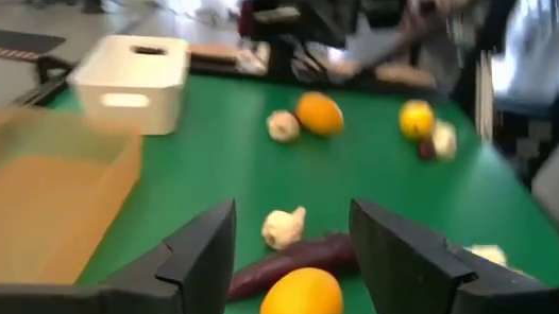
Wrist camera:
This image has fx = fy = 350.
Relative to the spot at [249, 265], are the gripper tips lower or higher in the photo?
Higher.
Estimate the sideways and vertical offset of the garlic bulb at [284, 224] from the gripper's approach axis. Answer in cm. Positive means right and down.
(1.1, 12.1)
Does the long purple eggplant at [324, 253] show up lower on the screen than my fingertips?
Yes.
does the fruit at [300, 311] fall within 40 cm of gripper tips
Yes.
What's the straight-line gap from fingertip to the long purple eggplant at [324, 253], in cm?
22.1
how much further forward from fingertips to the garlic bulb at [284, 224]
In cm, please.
20.4
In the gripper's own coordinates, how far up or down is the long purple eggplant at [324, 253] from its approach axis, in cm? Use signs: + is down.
13.2
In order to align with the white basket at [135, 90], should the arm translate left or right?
left
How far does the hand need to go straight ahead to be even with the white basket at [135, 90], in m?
0.363
